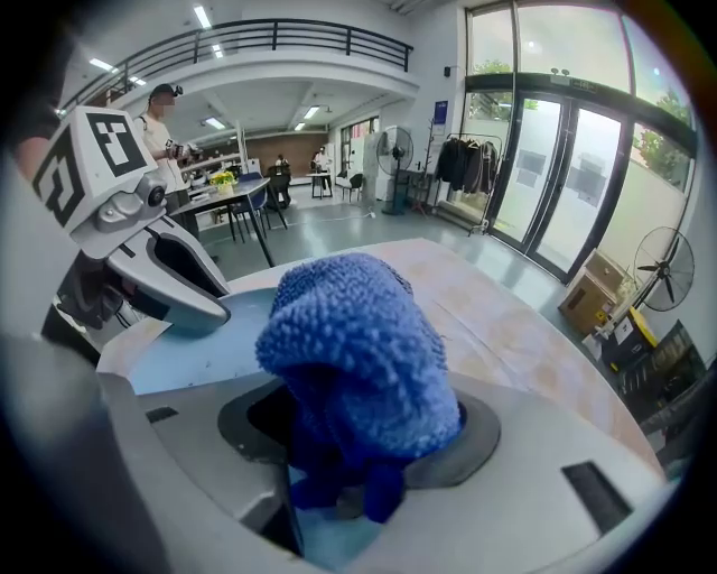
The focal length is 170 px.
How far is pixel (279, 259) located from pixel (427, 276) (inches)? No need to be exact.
67 in
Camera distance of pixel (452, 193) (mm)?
2727 mm
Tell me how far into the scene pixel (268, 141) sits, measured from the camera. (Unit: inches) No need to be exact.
164 in
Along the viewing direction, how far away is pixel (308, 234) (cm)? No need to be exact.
212 cm
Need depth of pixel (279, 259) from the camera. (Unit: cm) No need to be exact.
165 cm
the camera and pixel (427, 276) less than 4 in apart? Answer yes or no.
No
